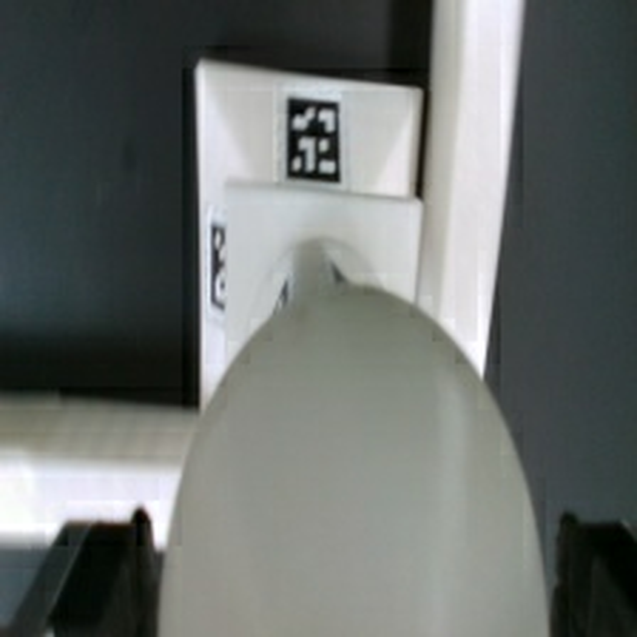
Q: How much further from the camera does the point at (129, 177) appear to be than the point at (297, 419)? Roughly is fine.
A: The point at (129, 177) is farther by 114 millimeters.
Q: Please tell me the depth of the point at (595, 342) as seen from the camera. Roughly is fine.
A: Its depth is about 213 millimeters.
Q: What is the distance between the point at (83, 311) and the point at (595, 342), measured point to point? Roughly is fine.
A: Roughly 229 millimeters.
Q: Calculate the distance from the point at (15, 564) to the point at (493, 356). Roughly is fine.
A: They're about 225 millimeters apart.
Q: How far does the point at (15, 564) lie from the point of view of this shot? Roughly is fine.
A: The camera is 203 millimeters from the point at (15, 564).
